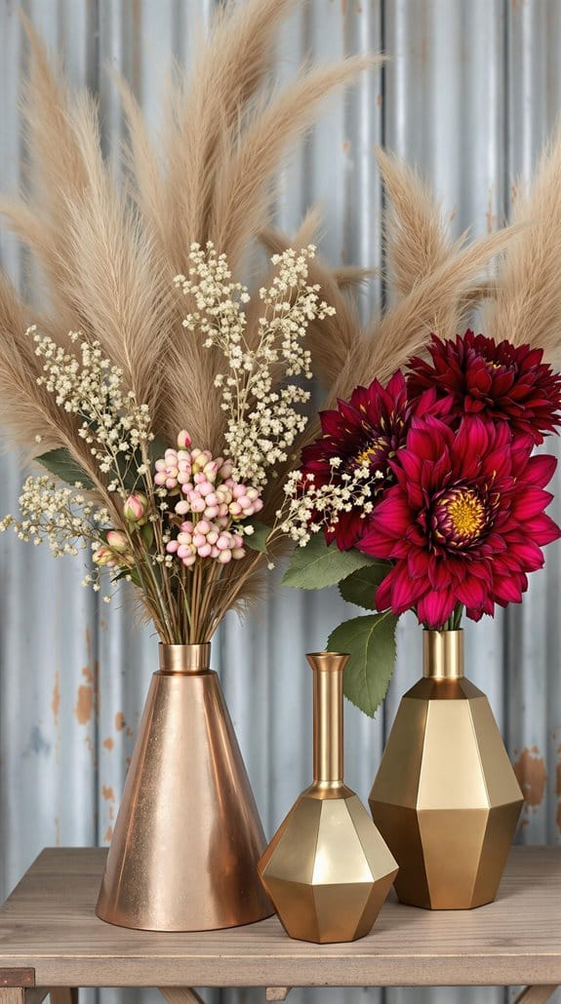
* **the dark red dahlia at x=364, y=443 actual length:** 129 mm
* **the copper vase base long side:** 202 mm
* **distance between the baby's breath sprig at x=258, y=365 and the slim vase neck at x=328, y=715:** 261 mm
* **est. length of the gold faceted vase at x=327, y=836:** 195 mm
